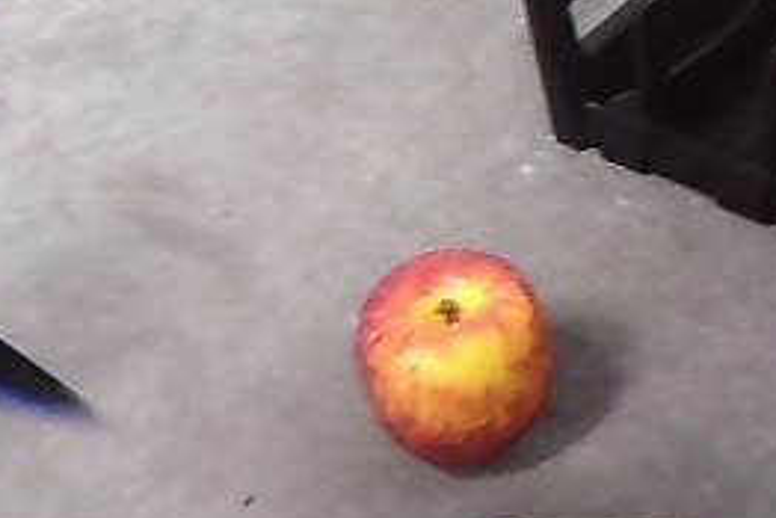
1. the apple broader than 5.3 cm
Yes
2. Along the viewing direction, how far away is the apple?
That's 46.0 cm.
